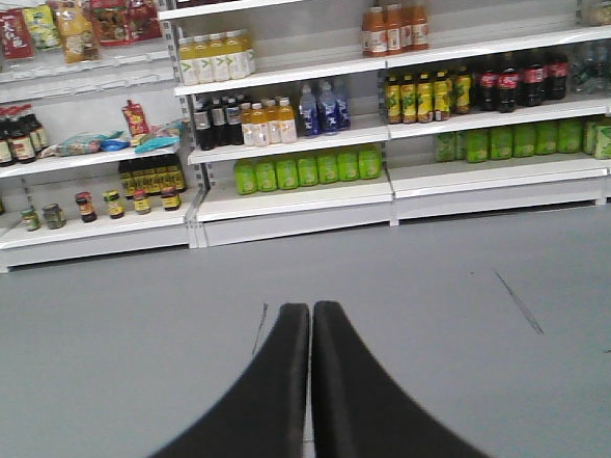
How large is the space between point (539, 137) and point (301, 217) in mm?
1146

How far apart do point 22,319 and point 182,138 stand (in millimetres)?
1068

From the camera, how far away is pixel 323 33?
2345 millimetres

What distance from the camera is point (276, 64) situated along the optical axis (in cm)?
240.4

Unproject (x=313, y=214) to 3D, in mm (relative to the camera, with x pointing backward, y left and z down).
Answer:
(-2280, -35, -64)

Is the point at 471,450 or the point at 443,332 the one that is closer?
the point at 471,450

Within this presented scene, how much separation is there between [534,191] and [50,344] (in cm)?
199.3

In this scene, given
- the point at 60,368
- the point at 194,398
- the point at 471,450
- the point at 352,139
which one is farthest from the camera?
the point at 352,139

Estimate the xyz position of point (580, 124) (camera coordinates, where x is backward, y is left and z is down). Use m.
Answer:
(-2.283, -1.220, -0.467)

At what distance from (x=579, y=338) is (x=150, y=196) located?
6.259 feet

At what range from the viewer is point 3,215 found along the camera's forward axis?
2.672m

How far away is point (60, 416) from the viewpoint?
148.6 centimetres

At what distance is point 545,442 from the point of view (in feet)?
3.886

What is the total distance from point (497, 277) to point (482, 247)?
0.726ft

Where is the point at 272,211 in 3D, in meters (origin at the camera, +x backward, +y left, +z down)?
(-2.272, 0.149, -0.078)

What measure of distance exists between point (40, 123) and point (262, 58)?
114.9cm

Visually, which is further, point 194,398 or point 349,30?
point 349,30

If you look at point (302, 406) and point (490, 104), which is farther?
point (490, 104)

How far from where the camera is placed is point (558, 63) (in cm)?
217.5

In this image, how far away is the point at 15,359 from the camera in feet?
5.828

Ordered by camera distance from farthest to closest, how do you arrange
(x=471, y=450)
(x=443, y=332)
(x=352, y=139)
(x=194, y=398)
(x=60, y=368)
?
(x=352, y=139) → (x=60, y=368) → (x=443, y=332) → (x=194, y=398) → (x=471, y=450)

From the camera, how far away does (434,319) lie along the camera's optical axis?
1.648 m

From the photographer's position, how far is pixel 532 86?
2.171 metres
